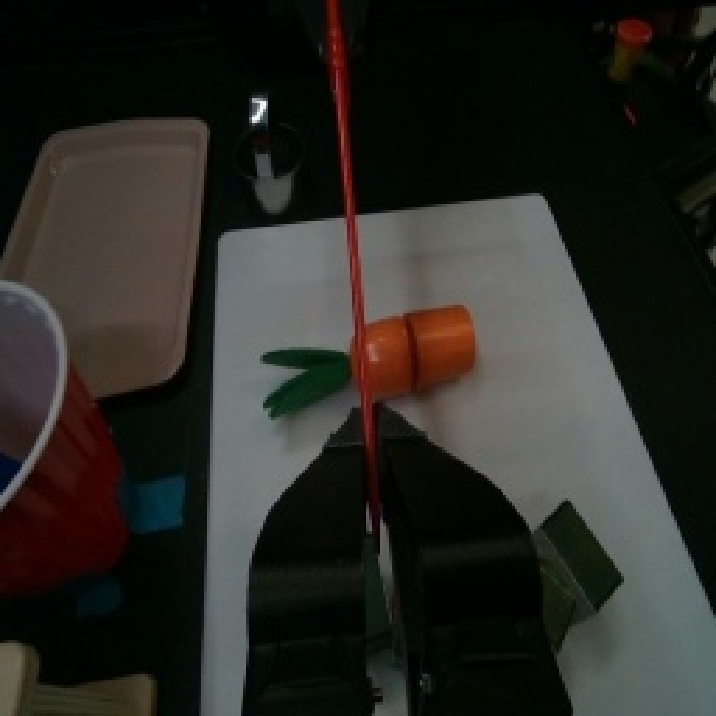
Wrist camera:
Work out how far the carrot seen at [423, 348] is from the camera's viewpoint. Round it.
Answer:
26cm
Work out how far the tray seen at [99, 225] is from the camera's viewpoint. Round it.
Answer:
35cm
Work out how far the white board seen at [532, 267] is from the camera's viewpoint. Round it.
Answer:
34cm
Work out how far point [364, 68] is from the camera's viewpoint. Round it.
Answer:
45cm
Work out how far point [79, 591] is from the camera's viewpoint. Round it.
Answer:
24cm
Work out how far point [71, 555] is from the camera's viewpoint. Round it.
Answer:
20cm
